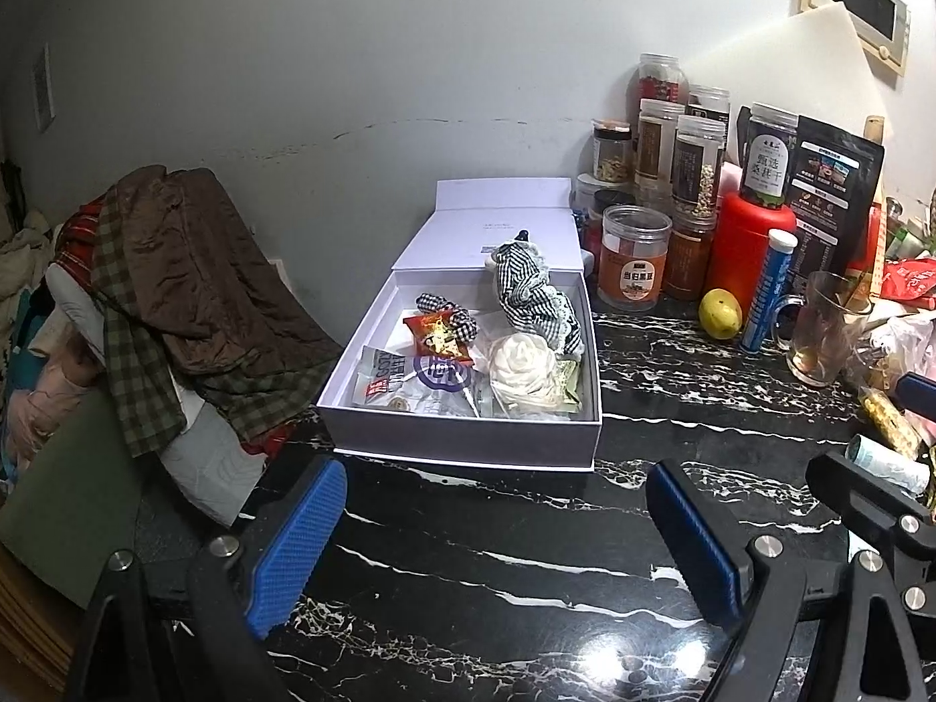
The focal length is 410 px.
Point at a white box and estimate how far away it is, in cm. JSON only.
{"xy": [477, 214], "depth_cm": 61.1}
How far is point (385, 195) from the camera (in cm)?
72.5
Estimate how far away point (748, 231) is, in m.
0.387
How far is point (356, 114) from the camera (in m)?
0.630
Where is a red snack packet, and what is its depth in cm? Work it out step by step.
Pixel: (432, 332)
Opposite edges: (414, 349), (454, 335)
Size in the image = sqrt((454 - 414)**2 + (349 - 335)**2) = 42 px
Physical size ~ 4.3 cm
Distance = focal length * physical size / size in the image = 410 * 4.3 / 42 = 42.0 cm
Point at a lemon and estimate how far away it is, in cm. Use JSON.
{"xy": [718, 311], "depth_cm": 41.1}
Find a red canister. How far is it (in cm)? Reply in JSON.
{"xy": [740, 241], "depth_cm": 40.2}
